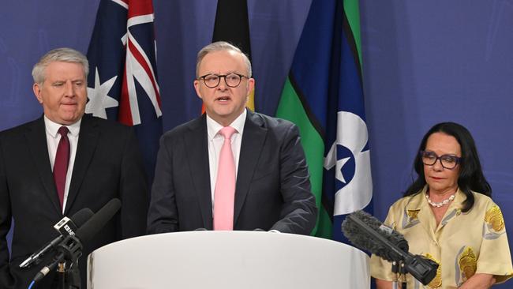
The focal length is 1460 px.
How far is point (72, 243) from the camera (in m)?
4.46
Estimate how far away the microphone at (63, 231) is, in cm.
446.6
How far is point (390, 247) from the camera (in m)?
4.31
